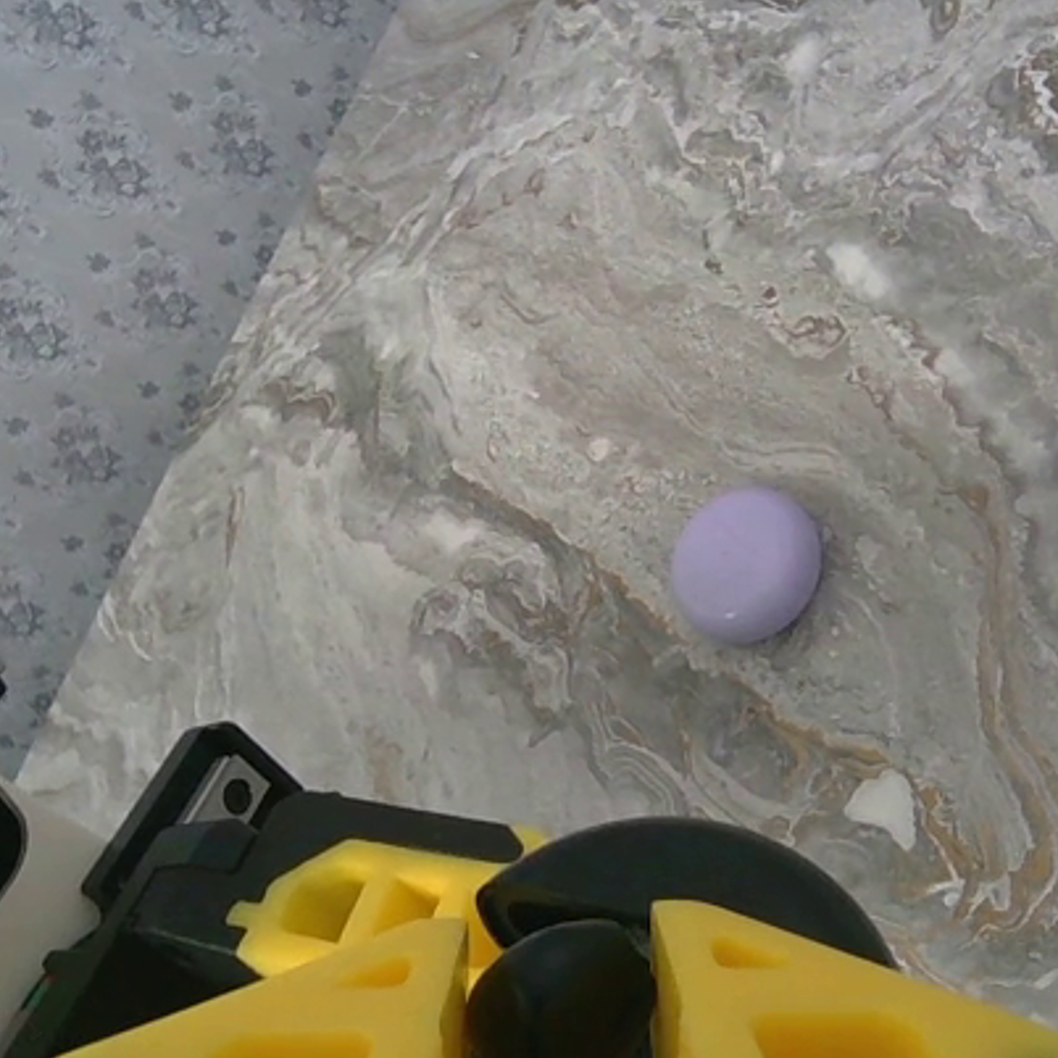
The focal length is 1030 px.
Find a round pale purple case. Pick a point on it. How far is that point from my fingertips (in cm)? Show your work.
Where the fingertips would meet: pixel (559, 958), depth ≈ 9.3 cm
Round pale purple case: pixel (751, 554), depth ≈ 31.2 cm
Forward = object depth − fingertip depth = 31.2 − 9.3 = 21.9 cm
Right of the fingertips ≈ 6.0 cm
Down from the fingertips ≈ -4.0 cm
Distance = √(forward² + right² + down²) = √(21.9² + 6.0² + (-4.0)²) = 23.1 cm
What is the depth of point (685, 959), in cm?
7.8
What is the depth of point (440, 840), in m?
0.139
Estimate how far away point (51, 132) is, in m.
0.614
